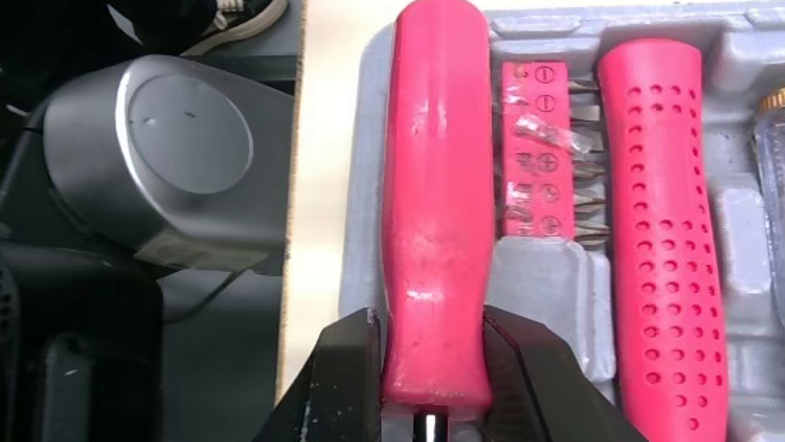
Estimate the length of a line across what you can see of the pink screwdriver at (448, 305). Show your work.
True span ~ 1.6 cm
Endpoints: (387, 305), (483, 305)
Span in the image = 483 - 387 = 96 px
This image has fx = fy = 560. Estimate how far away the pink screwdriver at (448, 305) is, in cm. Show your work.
Distance from the camera = focal length * true span / span in the image = 560 * 1.6 / 96 = 9.3 cm
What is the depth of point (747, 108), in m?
0.132
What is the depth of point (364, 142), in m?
0.137
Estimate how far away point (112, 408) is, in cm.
18.6
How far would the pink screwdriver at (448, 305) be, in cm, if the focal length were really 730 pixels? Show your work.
Distance from the camera = focal length * true span / span in the image = 730 * 1.6 / 96 = 12.2 cm
